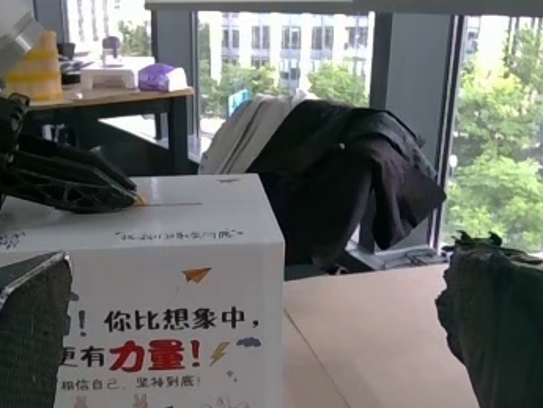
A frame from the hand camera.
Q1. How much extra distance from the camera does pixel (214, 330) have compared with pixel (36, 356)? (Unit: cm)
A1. 24.5 cm

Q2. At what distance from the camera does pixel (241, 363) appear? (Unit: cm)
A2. 33.6 cm

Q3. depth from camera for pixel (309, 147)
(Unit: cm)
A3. 91.2 cm

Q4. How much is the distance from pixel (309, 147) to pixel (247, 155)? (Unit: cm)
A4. 9.9 cm

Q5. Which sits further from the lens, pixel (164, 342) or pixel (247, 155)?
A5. pixel (247, 155)

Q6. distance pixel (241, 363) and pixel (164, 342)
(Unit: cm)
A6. 4.3 cm

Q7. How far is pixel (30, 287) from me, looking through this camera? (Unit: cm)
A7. 8.1 cm

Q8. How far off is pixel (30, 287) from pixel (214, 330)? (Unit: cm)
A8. 25.2 cm

